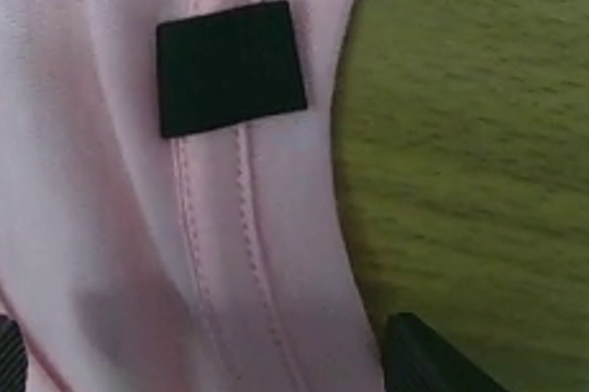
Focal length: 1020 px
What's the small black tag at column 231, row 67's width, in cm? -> ~2.1 centimetres
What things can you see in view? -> I can see pink fabric with a dark patch on it, a wood-grained surface, and dark gripper fingers at the bottom edges.
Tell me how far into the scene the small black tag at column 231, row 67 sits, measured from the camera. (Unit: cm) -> ~14.3 centimetres
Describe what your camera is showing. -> A piece of pink stitched fabric with a dark four-sided patch lies on a yellowish-brown wood-look surface, with dark gripper fingers showing at the lower edges.
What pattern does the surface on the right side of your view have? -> It has a wood-grain pattern of darker streaks running roughly sideways.
